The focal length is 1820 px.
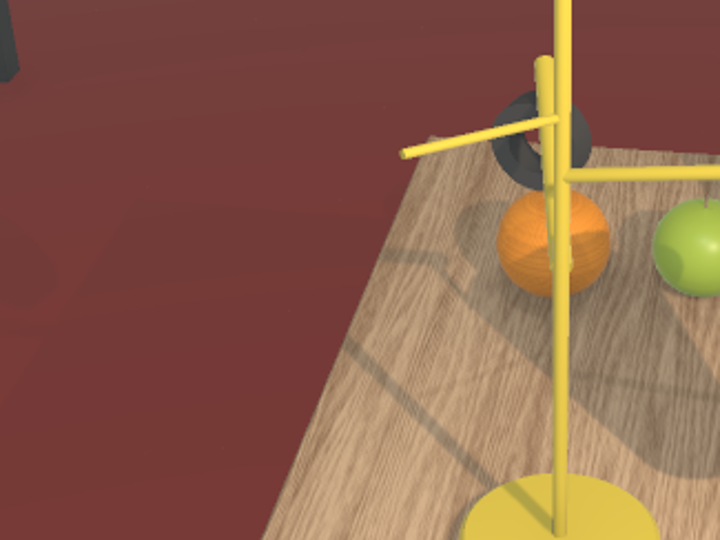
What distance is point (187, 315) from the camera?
107.46 inches

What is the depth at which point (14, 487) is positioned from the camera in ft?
7.890

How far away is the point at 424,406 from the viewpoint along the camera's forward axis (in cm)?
117.9

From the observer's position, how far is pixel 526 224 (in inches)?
48.80

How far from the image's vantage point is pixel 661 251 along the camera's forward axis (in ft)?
4.089

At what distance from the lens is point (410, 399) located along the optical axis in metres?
1.185
